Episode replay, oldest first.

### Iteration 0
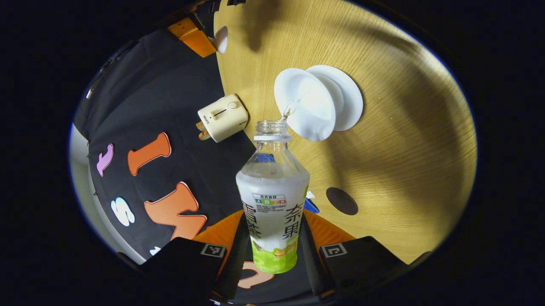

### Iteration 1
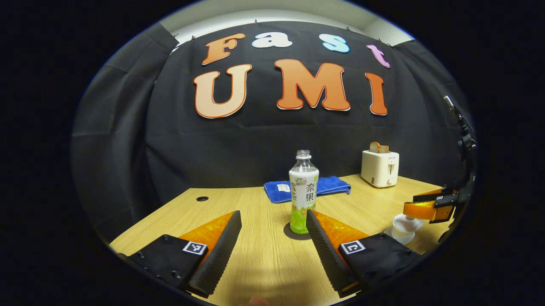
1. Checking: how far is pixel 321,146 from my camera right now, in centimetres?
Approximately 63.1 cm.
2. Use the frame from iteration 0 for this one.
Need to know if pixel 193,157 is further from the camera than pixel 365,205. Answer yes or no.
yes
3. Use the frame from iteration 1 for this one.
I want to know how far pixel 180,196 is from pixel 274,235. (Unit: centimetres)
Best guess: 48.2 cm.
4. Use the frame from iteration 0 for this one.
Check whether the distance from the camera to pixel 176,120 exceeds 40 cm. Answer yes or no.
yes
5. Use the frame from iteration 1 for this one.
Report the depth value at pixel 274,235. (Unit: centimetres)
The camera is 27.5 cm from pixel 274,235.
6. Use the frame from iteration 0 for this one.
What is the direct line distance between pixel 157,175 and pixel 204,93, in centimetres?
50.5 cm
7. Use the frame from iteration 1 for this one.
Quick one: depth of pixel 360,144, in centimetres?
Approximately 63.7 cm.
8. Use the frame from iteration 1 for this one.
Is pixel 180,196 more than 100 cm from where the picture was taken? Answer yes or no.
no
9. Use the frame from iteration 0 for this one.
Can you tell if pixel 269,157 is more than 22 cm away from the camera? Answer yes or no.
no
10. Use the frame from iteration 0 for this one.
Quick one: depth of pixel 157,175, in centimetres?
Pixel 157,175 sits about 45.7 cm away.
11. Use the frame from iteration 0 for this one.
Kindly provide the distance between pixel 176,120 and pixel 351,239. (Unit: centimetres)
Roughly 70.1 cm.
